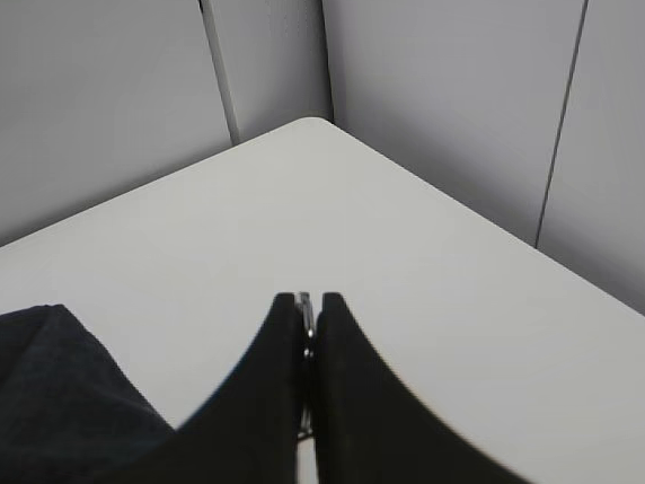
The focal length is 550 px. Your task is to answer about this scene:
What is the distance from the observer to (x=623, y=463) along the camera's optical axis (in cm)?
35.3

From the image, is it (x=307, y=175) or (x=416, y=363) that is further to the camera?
(x=307, y=175)

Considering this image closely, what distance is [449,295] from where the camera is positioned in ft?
1.539

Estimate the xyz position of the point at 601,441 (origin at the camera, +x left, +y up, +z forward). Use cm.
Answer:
(-17.8, -12.7, 36.6)

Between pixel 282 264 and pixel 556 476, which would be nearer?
pixel 556 476

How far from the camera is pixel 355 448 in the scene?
0.221ft

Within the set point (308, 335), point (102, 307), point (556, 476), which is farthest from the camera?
point (102, 307)

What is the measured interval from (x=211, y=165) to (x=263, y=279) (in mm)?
228

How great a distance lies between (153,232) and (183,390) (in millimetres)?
210

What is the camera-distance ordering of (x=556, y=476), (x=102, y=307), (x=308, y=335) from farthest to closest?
(x=102, y=307) → (x=556, y=476) → (x=308, y=335)

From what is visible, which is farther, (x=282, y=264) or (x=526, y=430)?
(x=282, y=264)

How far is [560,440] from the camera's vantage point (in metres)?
0.370

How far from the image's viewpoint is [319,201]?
590 mm

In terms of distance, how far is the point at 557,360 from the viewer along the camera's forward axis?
1.358ft

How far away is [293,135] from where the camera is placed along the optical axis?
2.321 feet

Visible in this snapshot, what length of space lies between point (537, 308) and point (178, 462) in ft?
1.411

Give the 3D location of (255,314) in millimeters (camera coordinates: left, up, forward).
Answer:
(57, -61, 470)

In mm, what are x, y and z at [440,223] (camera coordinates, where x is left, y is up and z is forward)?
(-115, 18, 540)

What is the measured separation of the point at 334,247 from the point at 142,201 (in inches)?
9.46

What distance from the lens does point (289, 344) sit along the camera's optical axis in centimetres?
9.4

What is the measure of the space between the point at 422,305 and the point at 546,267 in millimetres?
114

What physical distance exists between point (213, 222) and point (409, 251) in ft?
0.679

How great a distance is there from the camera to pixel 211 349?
0.445m
